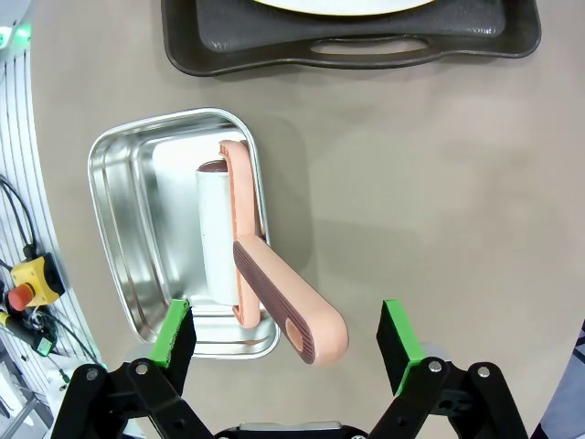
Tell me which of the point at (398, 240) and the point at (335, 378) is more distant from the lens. point at (335, 378)
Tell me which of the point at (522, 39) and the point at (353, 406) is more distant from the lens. point at (353, 406)
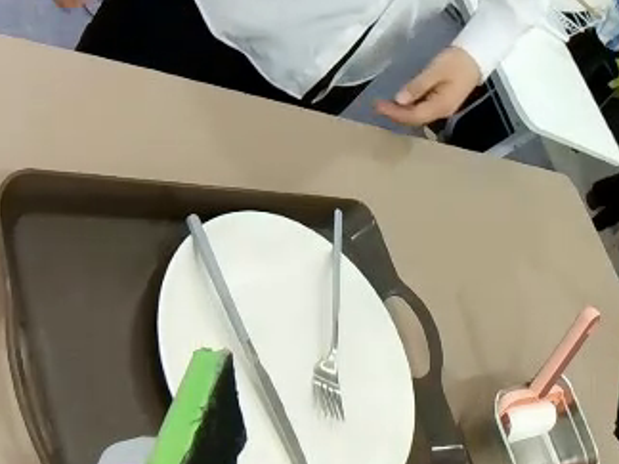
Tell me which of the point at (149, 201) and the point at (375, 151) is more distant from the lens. point at (375, 151)
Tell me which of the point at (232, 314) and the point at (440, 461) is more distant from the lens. point at (440, 461)
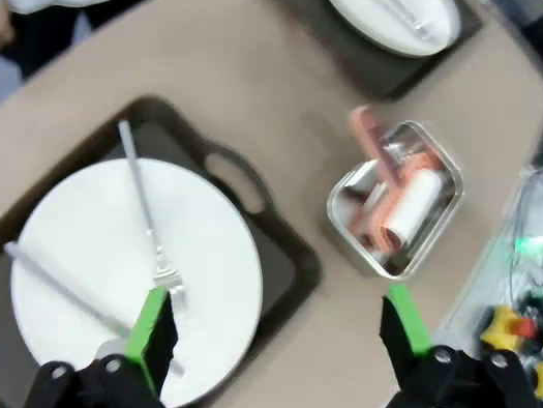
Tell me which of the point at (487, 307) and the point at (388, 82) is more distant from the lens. point at (487, 307)
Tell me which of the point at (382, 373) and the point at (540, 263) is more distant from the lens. point at (540, 263)
